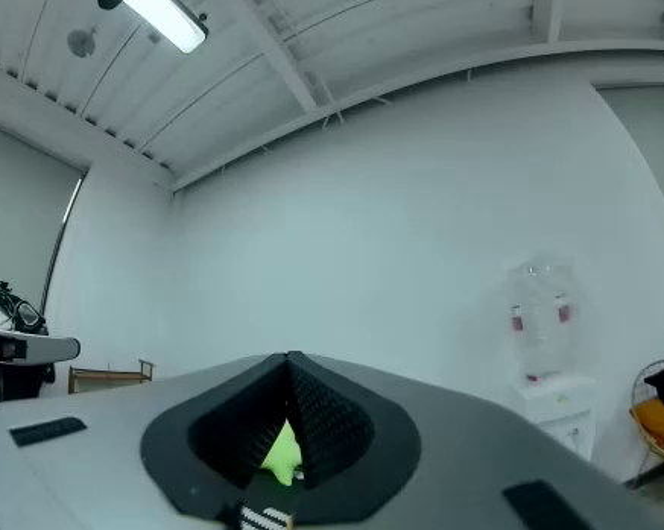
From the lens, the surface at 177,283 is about 1.90 metres away.
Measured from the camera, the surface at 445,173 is 1.25 metres away.
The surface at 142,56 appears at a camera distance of 0.85 metres.
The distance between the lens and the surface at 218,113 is 1.50 metres.
